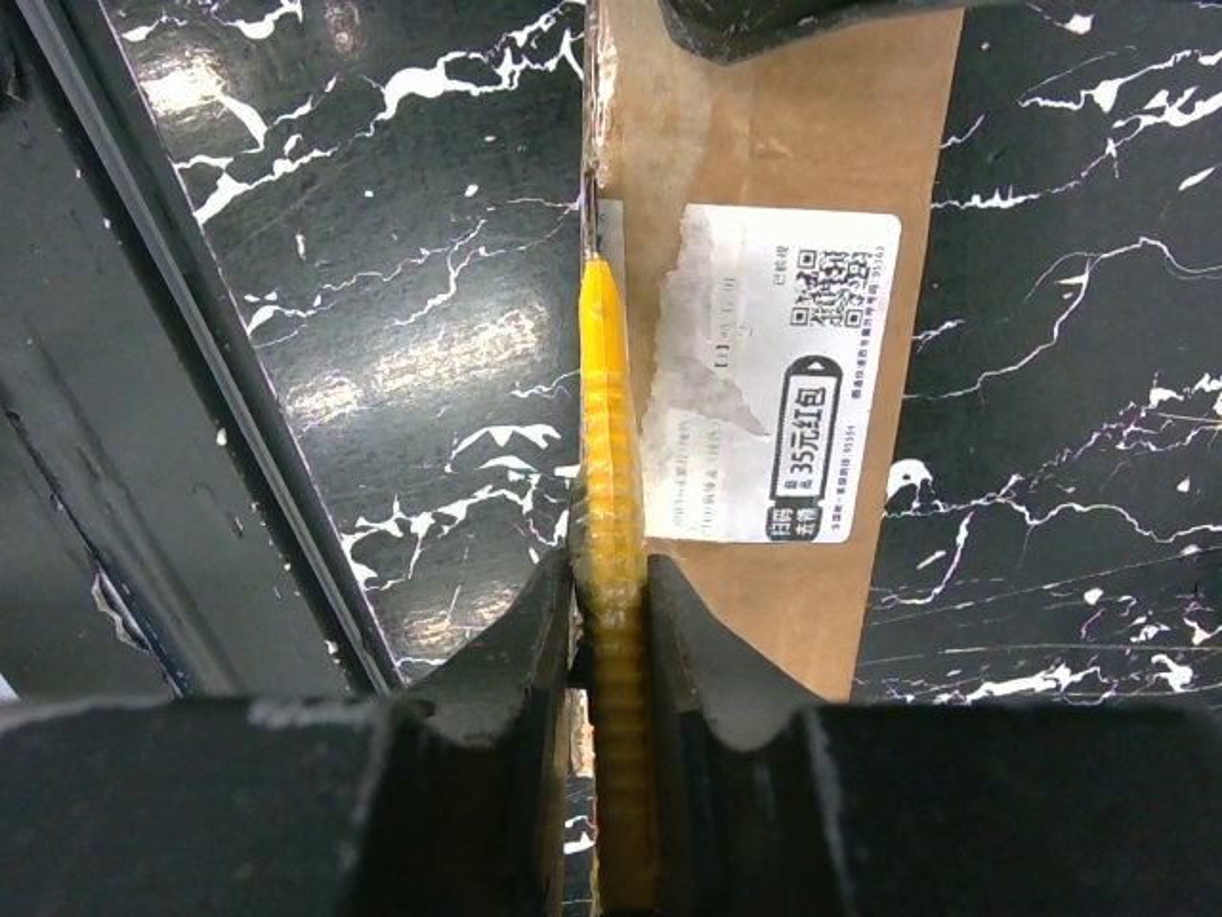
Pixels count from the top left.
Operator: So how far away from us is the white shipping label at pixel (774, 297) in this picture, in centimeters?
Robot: Approximately 15.8 cm.
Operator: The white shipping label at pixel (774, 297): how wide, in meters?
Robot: Best guess: 0.049 m.
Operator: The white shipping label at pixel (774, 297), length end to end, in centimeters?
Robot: About 7.5 cm.
